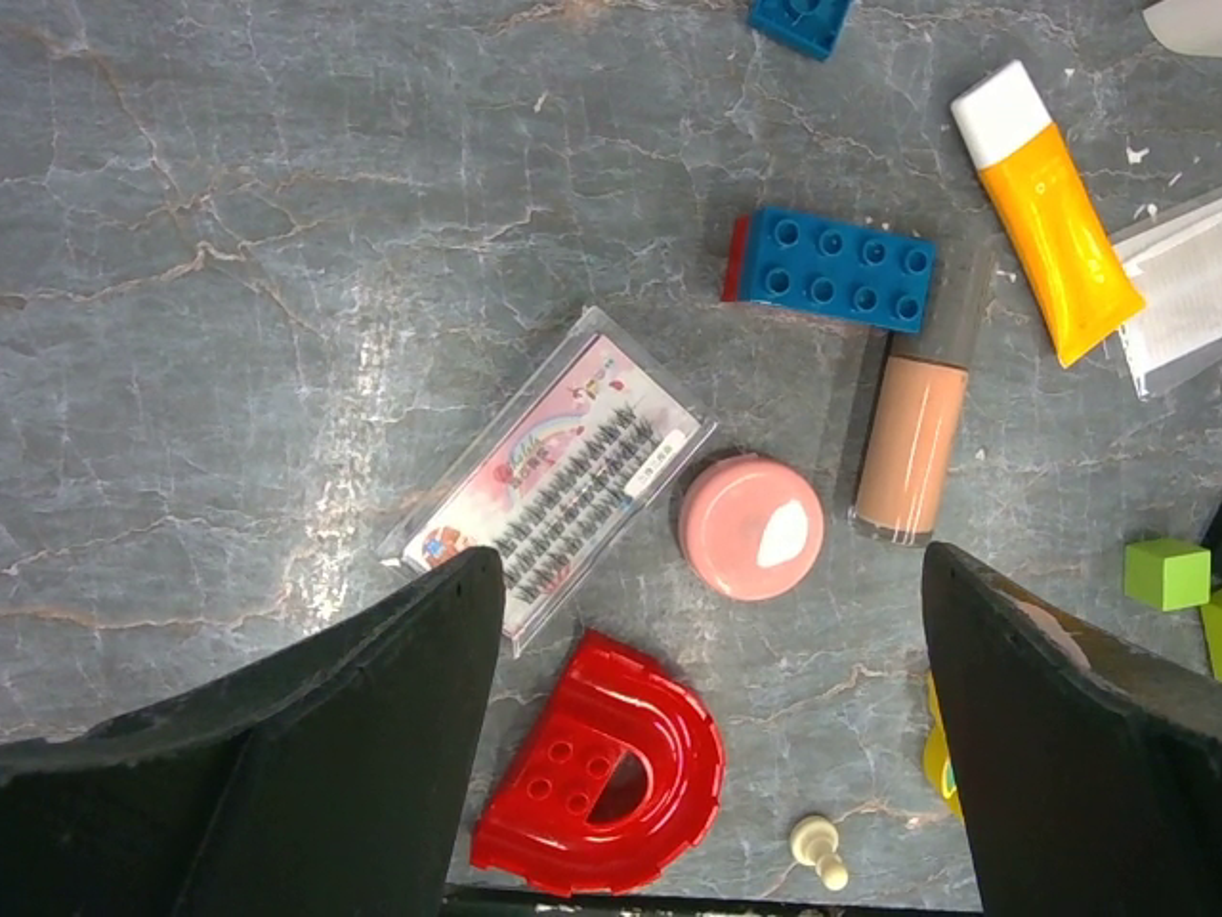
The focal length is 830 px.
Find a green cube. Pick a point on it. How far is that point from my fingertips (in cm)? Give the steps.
Where the fingertips would meet: pixel (707, 564), depth ≈ 14.9 cm
Green cube: pixel (1163, 564), depth ≈ 35.4 cm
Ahead = object depth - fingertip depth = 35.4 - 14.9 = 20.5 cm
Right of the fingertips ≈ 19.4 cm
Down from the fingertips ≈ 2.6 cm
Total distance = sqrt(ahead^2 + right^2 + down^2) = sqrt(20.5^2 + 19.4^2 + 2.6^2) = 28.3 cm
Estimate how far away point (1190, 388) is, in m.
0.370
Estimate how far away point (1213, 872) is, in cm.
6.3
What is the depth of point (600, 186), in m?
0.293
